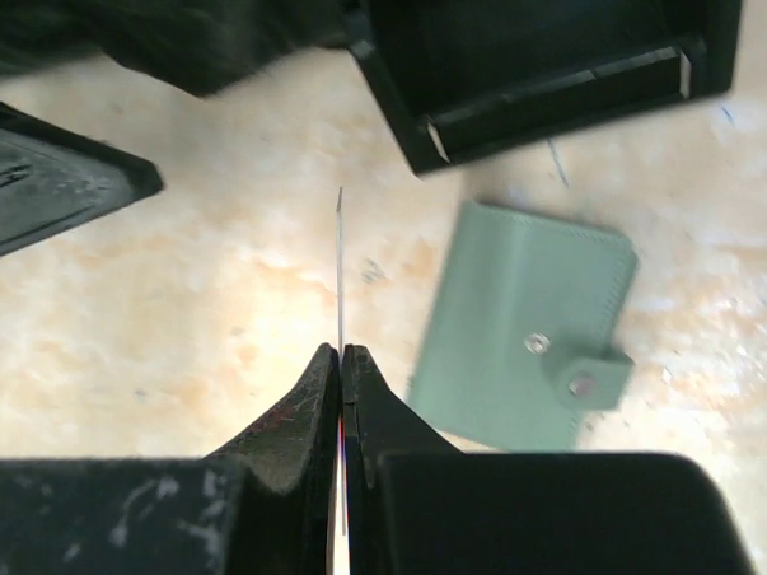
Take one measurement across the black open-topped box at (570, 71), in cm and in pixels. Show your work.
Physical size ≈ 12.7 cm
Edge pixels: (363, 71), (733, 71)
Size in the image = 733 − 363 = 370 px
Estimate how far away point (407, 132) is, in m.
0.218
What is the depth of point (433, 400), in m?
0.257
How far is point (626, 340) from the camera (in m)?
0.238
